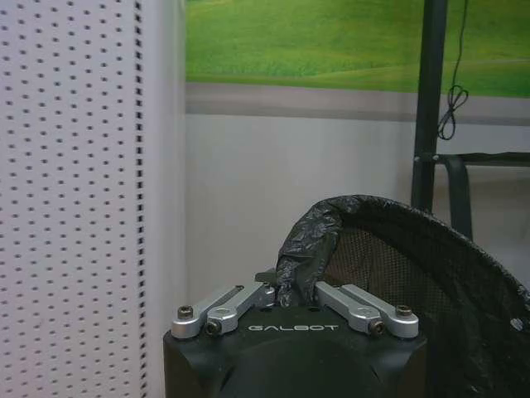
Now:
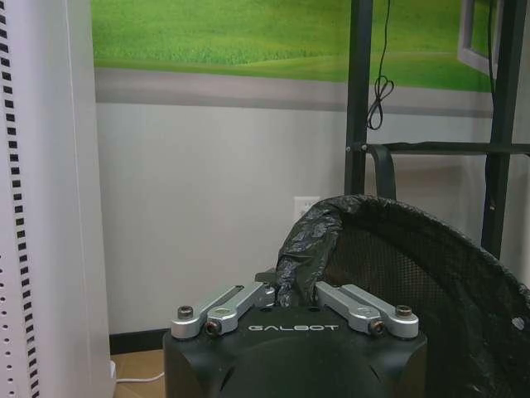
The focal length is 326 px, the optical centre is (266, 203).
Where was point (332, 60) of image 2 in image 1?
[399, 70]
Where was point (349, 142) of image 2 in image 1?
[419, 152]
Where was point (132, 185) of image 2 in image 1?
[204, 190]
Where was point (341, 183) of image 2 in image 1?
[408, 193]
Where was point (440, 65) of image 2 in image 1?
[516, 72]
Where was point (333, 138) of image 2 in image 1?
[398, 148]
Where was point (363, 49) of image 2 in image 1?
[436, 59]
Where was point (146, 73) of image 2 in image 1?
[221, 86]
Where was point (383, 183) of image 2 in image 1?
[457, 194]
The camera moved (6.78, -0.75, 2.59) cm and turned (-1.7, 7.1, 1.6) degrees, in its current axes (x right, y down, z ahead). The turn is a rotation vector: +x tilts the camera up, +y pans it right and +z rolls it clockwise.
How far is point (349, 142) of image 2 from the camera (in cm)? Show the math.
In image 1: (419, 152)
Lens distortion: small
Without the rotation = (419, 152) rotated by (1.7, -7.1, -1.6) degrees = (371, 141)
Shift in x = 371 - 349 = 22 px
Pixels from centre = 371 - 266 = 105 px
Depth = (focal length * move right - pixels from centre * move ahead) / shift = (326 * 6.78 - 105 * 2.59) / 22 = (2210.28 - 271.95) / 22 = 1938.33 / 22 = 88.1 cm
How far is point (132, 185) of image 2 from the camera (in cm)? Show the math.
In image 1: (204, 190)
Lens distortion: small
Without the rotation = (204, 190) rotated by (1.7, -7.1, -1.6) degrees = (160, 182)
Shift in x = 160 - 132 = 28 px
Pixels from centre = 160 - 266 = -106 px
Depth = (focal length * move right - pixels from centre * move ahead) / shift = (326 * 6.78 - (-106) * 2.59) / 28 = (2210.28 - (-274.54)) / 28 = 2484.82 / 28 = 88.7 cm
